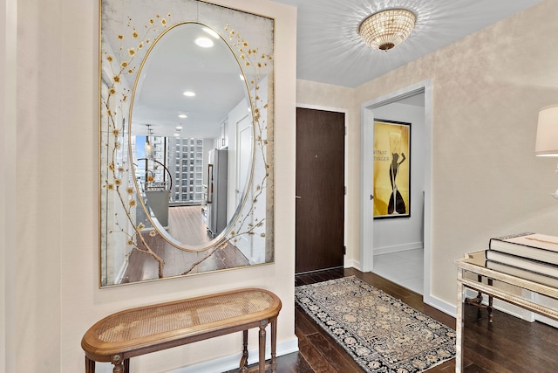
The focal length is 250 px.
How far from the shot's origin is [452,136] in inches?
94.7

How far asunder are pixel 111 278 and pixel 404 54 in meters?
3.22

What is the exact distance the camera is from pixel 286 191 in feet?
6.07

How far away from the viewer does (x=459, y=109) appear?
234 centimetres

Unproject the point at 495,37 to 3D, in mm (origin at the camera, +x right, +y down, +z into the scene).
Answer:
(1817, -1243, 2080)

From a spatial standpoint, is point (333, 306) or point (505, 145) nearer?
point (505, 145)

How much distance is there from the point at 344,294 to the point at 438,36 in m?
2.72

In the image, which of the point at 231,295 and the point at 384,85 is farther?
the point at 384,85

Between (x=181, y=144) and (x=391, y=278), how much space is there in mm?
3014

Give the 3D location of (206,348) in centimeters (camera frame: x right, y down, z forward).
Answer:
(-47, 104, 160)

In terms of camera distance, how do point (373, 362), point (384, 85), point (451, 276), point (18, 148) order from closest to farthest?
point (18, 148) < point (373, 362) < point (451, 276) < point (384, 85)

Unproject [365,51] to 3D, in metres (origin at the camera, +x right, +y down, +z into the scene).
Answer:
(0.91, -1.42, 2.60)

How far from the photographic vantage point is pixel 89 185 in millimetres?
1370

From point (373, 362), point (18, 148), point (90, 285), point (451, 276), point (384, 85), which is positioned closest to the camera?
point (18, 148)

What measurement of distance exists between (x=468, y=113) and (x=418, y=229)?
2812mm

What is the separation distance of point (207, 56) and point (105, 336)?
5.41 feet

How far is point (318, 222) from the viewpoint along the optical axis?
11.4ft

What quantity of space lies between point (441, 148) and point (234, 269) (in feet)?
7.57

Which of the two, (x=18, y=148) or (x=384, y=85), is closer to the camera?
(x=18, y=148)

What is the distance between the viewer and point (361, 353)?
1.81 meters

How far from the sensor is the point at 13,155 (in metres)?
0.92

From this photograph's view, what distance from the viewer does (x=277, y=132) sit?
181 centimetres

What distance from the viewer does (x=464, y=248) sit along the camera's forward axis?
2.30 meters
